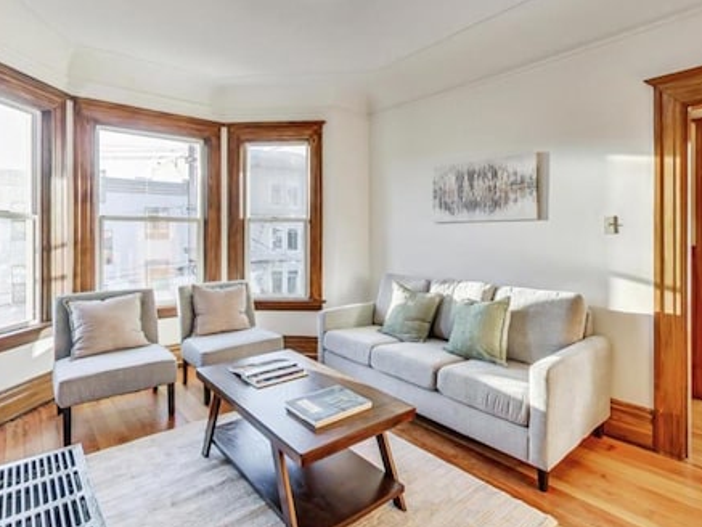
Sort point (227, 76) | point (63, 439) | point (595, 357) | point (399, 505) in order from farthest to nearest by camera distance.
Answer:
point (227, 76) > point (63, 439) > point (595, 357) > point (399, 505)

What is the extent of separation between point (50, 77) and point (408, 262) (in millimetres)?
3278

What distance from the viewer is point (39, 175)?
3526 mm

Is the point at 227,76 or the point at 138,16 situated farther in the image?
the point at 227,76

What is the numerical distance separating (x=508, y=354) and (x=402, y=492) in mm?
1151

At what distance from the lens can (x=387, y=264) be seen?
14.0 ft

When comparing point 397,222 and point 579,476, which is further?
point 397,222

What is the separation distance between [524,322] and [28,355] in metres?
3.53

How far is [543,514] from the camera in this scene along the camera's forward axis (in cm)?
190

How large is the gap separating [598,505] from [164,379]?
2.63 metres

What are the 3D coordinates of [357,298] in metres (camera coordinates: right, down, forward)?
(0.09, 0.34, 4.44)

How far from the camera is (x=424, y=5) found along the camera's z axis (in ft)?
8.50

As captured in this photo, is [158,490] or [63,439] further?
[63,439]

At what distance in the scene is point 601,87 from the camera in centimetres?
250

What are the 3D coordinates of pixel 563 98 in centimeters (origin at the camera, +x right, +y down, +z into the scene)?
(147, -114, 271)

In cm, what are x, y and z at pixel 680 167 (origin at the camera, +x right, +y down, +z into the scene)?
(188, -54, 219)

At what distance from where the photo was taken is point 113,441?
280 centimetres

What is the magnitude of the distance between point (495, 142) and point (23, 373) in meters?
3.88

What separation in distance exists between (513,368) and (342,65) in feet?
9.51

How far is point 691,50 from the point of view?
2.11 metres

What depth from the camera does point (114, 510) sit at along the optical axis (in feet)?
6.91

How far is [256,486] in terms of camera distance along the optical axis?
2073mm

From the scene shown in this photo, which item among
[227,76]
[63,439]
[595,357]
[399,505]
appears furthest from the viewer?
[227,76]
